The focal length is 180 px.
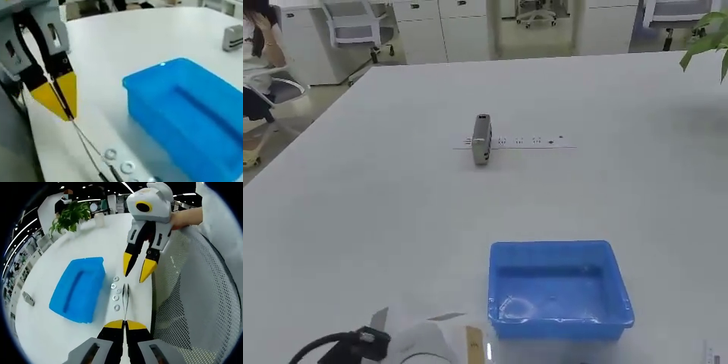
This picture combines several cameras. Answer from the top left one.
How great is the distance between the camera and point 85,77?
31.7cm

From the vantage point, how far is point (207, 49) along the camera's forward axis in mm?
426

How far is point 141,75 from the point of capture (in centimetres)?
22.4

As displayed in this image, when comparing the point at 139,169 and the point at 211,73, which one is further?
the point at 211,73

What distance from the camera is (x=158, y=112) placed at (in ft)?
0.56

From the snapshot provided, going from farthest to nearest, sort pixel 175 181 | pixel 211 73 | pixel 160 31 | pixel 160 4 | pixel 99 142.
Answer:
1. pixel 160 4
2. pixel 160 31
3. pixel 211 73
4. pixel 99 142
5. pixel 175 181

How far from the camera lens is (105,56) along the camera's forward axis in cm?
38.3

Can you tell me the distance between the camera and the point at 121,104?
257 millimetres

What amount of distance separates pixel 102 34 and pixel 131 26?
0.404 ft

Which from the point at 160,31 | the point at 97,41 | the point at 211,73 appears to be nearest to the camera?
the point at 211,73

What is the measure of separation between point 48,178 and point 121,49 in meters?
0.33

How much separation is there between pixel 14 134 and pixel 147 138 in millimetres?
169

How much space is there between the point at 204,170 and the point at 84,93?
20.8 centimetres

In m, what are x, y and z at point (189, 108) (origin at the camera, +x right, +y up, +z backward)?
(0.100, -0.024, -0.242)

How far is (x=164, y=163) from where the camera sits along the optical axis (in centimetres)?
17.8

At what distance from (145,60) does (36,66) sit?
0.25 m

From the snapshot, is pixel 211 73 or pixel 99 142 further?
pixel 211 73

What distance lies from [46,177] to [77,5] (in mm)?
2966

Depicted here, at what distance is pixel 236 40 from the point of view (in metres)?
0.41

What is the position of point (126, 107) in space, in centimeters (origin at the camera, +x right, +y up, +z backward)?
(0.8, -2.4, -25.0)

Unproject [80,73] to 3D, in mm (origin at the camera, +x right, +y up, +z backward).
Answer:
(-78, 34, -328)

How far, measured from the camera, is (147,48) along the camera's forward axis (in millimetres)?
414

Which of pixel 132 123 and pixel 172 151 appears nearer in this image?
pixel 172 151
